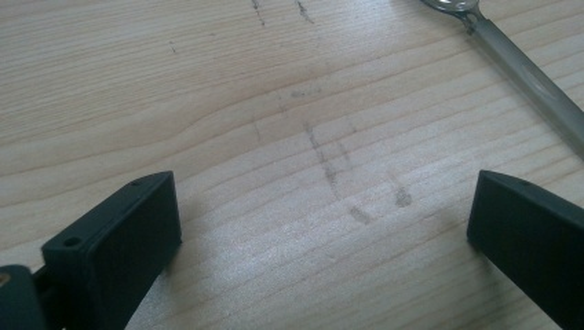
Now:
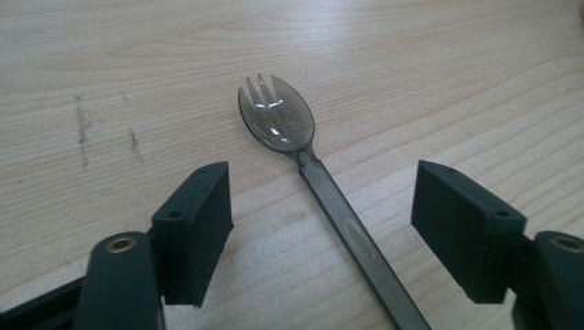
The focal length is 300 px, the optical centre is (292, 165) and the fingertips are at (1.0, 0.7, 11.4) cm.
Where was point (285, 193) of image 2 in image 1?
[453, 52]
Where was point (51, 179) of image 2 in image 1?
[237, 33]
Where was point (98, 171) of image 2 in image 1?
[275, 28]
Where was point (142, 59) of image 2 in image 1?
out of view
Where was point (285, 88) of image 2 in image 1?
out of view
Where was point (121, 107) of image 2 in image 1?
out of view
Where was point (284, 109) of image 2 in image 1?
out of view
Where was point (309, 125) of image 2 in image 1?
out of view
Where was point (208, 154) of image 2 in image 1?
[372, 19]
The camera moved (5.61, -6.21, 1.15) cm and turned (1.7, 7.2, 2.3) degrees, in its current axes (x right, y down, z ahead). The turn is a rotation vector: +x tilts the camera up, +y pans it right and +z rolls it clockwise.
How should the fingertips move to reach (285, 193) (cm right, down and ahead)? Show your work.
Same point in image 1: (453, 52)
Lens distortion: small
Without the rotation = (453, 52) rotated by (-1.7, -7.2, -2.3) degrees = (402, 63)
Parallax in y = 63 - 193 = -130 px
Pixels from centre = 63 - 165 = -102 px
Depth = (focal length × move down - pixels from centre × move ahead) / parallax = (300 × (-6.21) - (-102) × 1.15) / (-130) = (-1863 - (-117.3)) / (-130) = -1745.7 / (-130) = 13.4 cm
Right of the camera = (x - centre x) × depth / focal length = (285 - 292) × 13.4 / 300 = -0.3 cm
Down from the camera = (y - centre y) × depth / focal length = (193 - 165) × 13.4 / 300 = 1.3 cm
Offset = (right, down, depth) - fingertips = (-0.3, 1.3, 13.4) - (1.0, 0.7, 11.4) = (-1.3, 0.6, 2.0) cm
Between the fingers? no
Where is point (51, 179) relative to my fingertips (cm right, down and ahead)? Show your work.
Same point in image 1: (237, 33)
Lens distortion: small
Without the rotation = (237, 33) rotated by (-1.7, -7.2, -2.3) degrees = (193, 43)
Parallax in x = 193 - 51 = 142 px
Pixels from centre = 193 - 292 = -99 px
Depth = (focal length × move right - pixels from centre × move ahead) / parallax = (300 × 5.61 - (-99) × 1.15) / 142 = (1683 - (-113.85)) / 142 = 1796.85 / 142 = 12.7 cm
Right of the camera = (x - centre x) × depth / focal length = (51 - 292) × 12.7 / 300 = -10.2 cm
Down from the camera = (y - centre y) × depth / focal length = (179 - 165) × 12.7 / 300 = 0.6 cm
Offset = (right, down, depth) - fingertips = (-10.2, 0.6, 12.7) - (1.0, 0.7, 11.4) = (-11.2, -0.1, 1.3) cm
Between the fingers? no
